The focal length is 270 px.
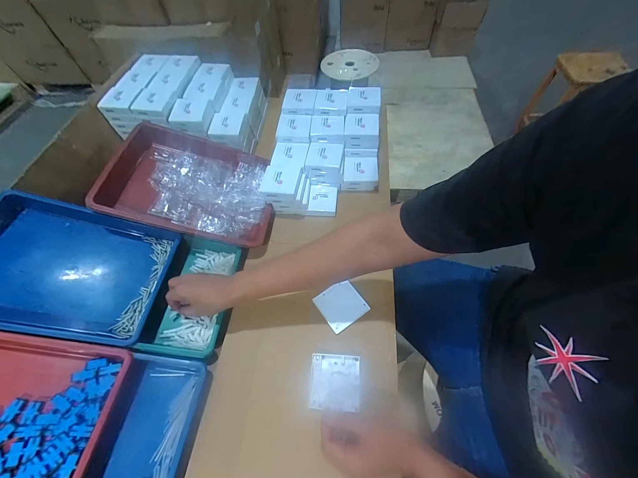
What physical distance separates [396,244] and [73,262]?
600mm

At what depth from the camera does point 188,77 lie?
71.1cm

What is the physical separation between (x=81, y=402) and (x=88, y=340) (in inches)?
3.64

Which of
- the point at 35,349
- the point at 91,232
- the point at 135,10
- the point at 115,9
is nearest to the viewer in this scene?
the point at 35,349

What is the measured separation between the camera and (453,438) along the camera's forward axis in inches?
16.48

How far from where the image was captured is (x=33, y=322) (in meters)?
0.44

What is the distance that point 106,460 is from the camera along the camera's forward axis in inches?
16.11

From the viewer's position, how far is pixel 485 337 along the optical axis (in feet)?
1.38

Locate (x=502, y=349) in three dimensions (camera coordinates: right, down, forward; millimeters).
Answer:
(260, 157, 380)

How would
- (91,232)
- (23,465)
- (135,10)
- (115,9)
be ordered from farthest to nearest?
(115,9) > (135,10) > (91,232) > (23,465)

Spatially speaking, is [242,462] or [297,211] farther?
[297,211]

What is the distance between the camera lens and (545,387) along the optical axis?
299mm

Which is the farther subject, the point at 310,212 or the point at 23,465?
the point at 310,212

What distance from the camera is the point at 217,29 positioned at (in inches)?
42.87

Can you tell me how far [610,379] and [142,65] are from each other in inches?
41.74

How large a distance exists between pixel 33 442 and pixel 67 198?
1.549ft

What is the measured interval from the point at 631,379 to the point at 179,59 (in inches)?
40.04

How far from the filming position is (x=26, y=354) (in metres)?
0.44

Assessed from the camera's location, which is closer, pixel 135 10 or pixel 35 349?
pixel 35 349

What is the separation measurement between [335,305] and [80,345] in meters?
0.44

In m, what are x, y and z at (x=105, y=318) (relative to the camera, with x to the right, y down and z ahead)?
(-0.388, 0.145, 0.490)

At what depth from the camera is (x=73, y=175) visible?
617mm

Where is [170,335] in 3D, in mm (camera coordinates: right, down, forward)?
(-283, 185, 514)
